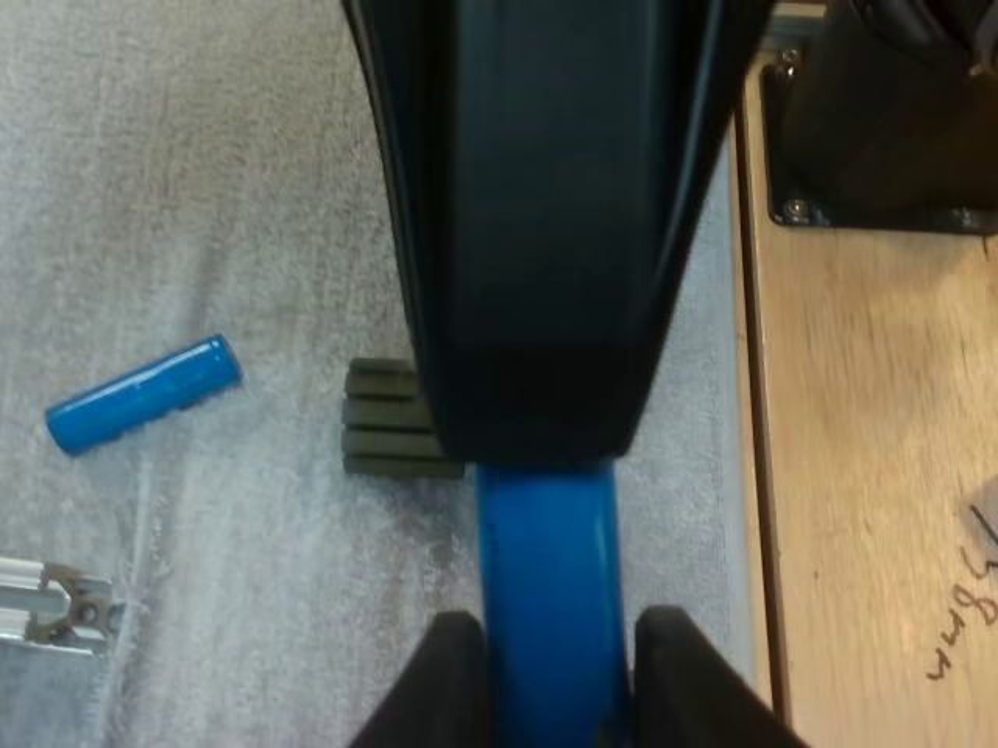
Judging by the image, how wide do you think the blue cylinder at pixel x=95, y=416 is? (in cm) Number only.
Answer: 1.7
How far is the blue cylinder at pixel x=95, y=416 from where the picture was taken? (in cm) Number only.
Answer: 32.8
